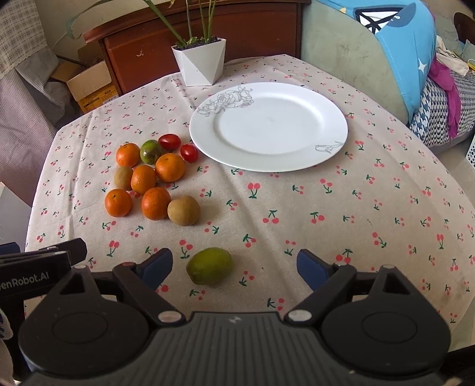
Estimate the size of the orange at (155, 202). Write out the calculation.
Physical size ≈ 3.0 cm
Edges: (150, 219), (160, 187)
Size in pixels = √((160 - 150)² + (219 - 187)²) = 34 px
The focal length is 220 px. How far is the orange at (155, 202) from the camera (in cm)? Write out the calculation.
Distance = focal length · physical size / size in pixels = 220 · 3.0 / 34 = 19.4 cm
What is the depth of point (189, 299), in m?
0.161
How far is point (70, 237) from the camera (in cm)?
19.8
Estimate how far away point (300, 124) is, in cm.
26.8
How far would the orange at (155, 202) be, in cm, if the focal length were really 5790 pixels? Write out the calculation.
Distance = focal length · physical size / size in pixels = 5790 · 3.0 / 34 = 510.9 cm
